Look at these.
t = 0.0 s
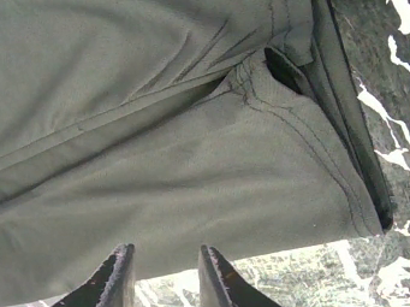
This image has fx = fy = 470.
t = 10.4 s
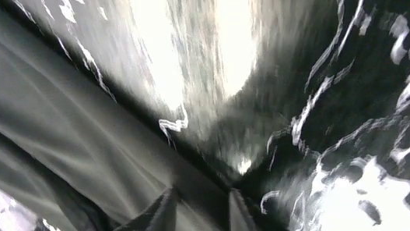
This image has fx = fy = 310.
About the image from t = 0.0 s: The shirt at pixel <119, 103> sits 15 cm from the gripper's fingertips.
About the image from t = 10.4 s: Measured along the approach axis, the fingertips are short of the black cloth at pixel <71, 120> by 4 cm.
